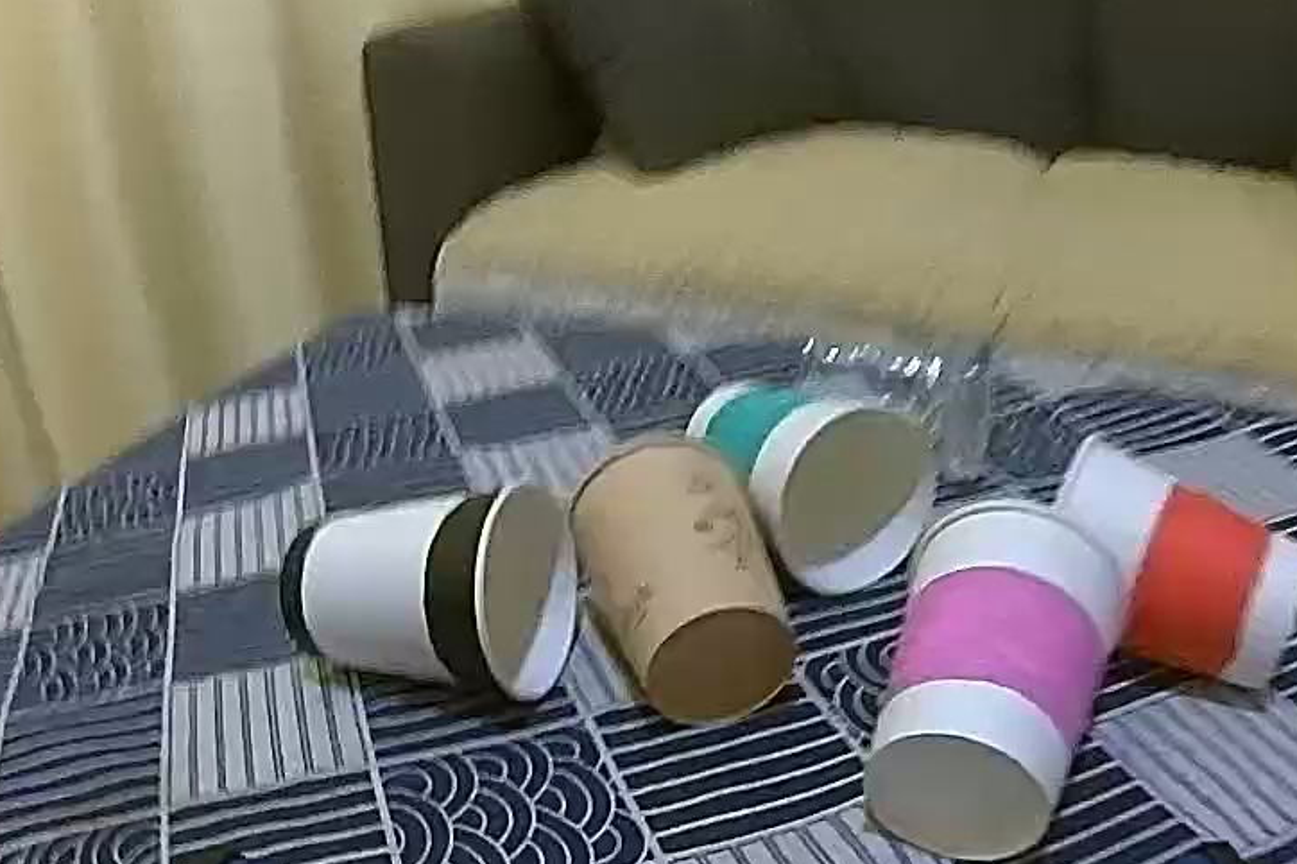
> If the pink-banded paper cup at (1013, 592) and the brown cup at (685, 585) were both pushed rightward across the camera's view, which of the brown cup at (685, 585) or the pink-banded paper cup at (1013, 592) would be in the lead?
the pink-banded paper cup
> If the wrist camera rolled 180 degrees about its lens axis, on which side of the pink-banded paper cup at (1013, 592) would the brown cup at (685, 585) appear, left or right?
right
